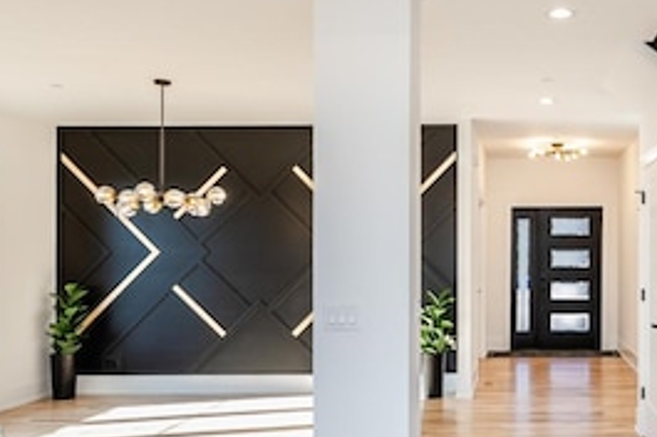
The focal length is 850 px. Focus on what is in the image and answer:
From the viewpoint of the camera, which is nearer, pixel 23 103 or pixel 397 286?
pixel 397 286

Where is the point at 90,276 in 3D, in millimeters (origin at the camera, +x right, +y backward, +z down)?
(-2420, -8891, 589)

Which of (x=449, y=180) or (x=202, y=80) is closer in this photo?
(x=202, y=80)

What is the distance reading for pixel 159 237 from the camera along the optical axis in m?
8.83

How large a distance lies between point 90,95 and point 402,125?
4.18 m

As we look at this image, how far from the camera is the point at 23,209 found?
331 inches

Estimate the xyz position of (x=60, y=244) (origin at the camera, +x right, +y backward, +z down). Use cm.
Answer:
(-273, -892, 26)

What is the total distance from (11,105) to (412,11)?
5011mm

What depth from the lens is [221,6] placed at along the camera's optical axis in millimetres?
4427

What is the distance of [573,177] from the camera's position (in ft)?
36.5

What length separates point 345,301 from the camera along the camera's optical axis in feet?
12.6

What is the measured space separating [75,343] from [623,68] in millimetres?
5799

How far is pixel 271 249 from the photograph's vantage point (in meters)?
8.74

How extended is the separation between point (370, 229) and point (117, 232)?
5.54 metres

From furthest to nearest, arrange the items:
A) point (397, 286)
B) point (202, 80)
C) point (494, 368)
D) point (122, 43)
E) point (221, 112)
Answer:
point (494, 368) > point (221, 112) > point (202, 80) > point (122, 43) > point (397, 286)

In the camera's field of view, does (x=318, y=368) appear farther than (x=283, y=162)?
No

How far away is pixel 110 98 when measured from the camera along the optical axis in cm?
735

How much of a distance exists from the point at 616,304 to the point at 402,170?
319 inches

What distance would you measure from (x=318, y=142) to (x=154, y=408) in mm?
4856

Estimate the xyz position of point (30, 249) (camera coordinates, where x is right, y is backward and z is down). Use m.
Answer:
(-2.89, -8.53, 0.30)

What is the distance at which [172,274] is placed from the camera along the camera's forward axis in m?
8.82

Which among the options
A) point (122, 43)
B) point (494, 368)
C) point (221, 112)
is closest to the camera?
point (122, 43)

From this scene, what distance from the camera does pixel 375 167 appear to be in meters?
3.83
